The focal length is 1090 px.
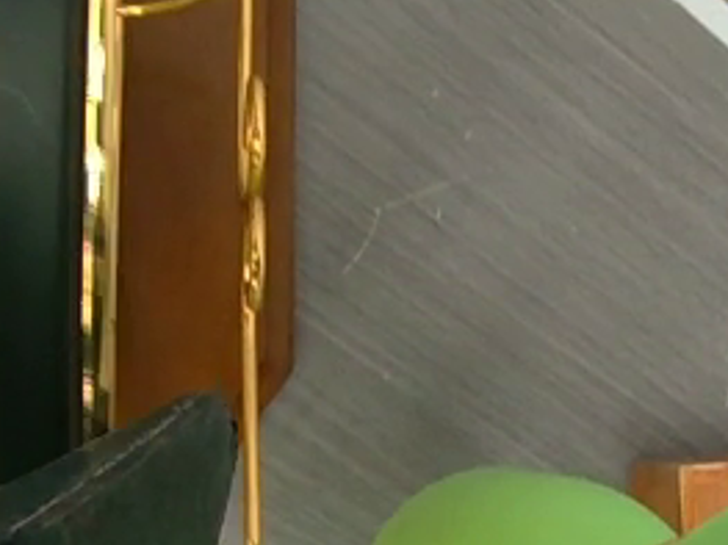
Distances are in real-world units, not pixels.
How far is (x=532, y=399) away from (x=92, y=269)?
0.32m

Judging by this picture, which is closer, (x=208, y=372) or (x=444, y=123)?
(x=208, y=372)

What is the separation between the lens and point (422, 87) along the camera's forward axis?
43.6 cm

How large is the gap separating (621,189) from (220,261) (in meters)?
0.17

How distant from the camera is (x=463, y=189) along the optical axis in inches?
17.00

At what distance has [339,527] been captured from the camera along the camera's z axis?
1.325 feet

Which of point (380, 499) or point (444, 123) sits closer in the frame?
point (380, 499)

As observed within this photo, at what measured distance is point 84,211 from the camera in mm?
125

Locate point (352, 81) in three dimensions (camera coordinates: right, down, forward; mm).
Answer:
(-3, -74, 430)

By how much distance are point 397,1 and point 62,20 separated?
1.080ft

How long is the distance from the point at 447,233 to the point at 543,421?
0.08m

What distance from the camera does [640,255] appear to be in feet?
1.45

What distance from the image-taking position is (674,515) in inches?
15.10

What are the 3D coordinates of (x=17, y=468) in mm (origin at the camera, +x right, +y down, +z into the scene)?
(-38, 22, 129)

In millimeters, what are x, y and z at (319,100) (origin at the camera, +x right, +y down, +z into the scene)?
(-16, -66, 427)

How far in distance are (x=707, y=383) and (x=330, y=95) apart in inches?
7.58

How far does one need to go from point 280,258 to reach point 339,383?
51 millimetres

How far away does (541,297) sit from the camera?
0.43 meters

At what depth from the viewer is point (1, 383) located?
0.13 meters

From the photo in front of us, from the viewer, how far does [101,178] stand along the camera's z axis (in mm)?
125
